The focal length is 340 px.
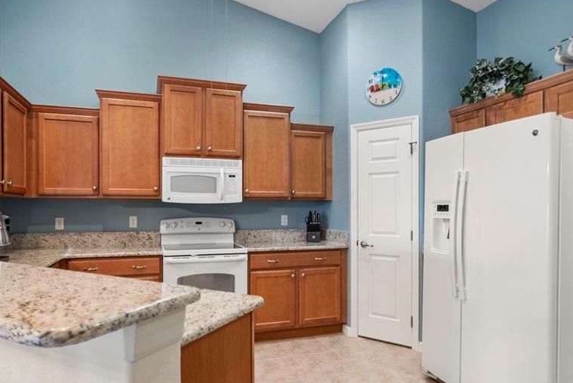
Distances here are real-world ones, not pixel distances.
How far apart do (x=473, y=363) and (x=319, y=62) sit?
136 inches

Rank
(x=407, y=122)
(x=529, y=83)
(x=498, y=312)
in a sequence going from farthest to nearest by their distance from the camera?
(x=407, y=122) > (x=529, y=83) > (x=498, y=312)

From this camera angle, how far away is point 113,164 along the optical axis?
3.04 metres

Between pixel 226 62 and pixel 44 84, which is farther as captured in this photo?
pixel 226 62

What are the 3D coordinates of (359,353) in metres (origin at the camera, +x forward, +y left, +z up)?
(3.01, -0.64, -1.45)

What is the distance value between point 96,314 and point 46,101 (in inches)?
138

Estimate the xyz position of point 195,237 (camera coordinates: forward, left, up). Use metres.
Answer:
(3.50, 0.97, -0.49)

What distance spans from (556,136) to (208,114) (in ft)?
8.53

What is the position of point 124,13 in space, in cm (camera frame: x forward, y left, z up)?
(349, 167, 181)

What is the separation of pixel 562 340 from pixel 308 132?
2729 millimetres

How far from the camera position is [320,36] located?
4296 millimetres

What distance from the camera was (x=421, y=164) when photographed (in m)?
3.23

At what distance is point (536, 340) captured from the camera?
1873 mm

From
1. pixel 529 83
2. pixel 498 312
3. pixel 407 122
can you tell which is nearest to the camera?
pixel 498 312

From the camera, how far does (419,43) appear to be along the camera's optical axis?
3378 millimetres

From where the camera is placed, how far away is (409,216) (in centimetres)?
326

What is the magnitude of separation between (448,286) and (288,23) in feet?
11.0

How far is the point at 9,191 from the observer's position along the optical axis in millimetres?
2410

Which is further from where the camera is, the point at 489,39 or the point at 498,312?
the point at 489,39

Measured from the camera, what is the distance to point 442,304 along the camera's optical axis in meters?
2.43

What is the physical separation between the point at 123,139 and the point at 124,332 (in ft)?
9.69

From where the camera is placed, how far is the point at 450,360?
233 cm
